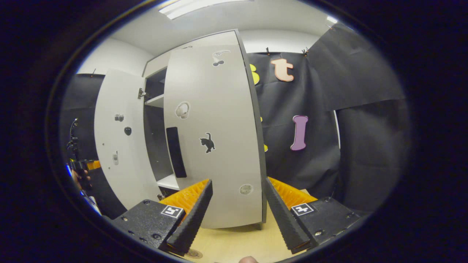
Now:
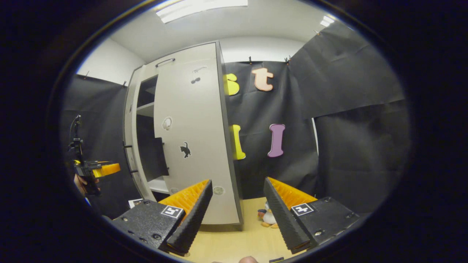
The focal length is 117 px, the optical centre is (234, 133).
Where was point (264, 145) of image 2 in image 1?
[287, 138]
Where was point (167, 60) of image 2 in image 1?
[184, 48]
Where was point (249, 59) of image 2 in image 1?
[266, 50]
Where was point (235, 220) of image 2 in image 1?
[258, 219]
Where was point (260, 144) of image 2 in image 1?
[283, 136]
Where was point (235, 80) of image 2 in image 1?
[254, 70]
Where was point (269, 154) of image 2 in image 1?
[292, 147]
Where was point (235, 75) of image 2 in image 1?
[254, 65]
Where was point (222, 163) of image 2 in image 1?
[252, 157]
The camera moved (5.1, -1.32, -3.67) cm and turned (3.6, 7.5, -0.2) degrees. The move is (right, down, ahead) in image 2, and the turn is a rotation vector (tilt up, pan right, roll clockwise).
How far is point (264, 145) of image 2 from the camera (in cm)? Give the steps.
In image 1: (287, 138)
Lens distortion: small
Corrected for the turn = (287, 138) rotated by (-3.6, -7.5, 0.2) degrees = (270, 145)
Disparity in x = 270 − 264 = 6 px, too small to triangulate
Depth by eye ≈ 87.2 cm
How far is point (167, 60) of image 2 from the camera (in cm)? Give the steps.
In image 1: (184, 48)
Lens distortion: too large to triangulate
Depth by eye ≈ 39.5 cm
